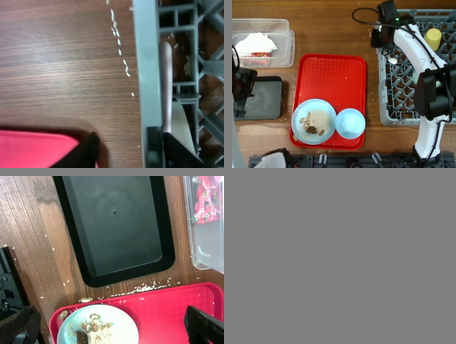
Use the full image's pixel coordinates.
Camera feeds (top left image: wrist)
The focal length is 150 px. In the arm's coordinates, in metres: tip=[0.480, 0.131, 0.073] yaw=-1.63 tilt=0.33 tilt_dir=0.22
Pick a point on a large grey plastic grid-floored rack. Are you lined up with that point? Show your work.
Large grey plastic grid-floored rack: at (147, 70)
Where the gripper would land: (137, 106)
Gap right in the image ≈ 0.010 m
Gap up in the image ≈ 0.044 m
Image right, in the arm's axes = (cos(yaw), sin(yaw)) = (cos(-1.63), sin(-1.63)) = (-0.059, -0.998)
Image up, in the arm's axes = (-sin(yaw), cos(yaw)) = (0.998, -0.059)
Move = gap right × image right + gap up × image up = 0.010 × (-0.059, -0.998) + 0.044 × (0.998, -0.059) = (0.043, -0.013) m
New position = tip + move = (0.480, 0.131) + (0.043, -0.013) = (0.523, 0.118) m
Length of the move = √(0.043² + (-0.013)²) = 0.045 m
Lined up (within 0.02 m)? 0.045 ≥ 0.02, so no
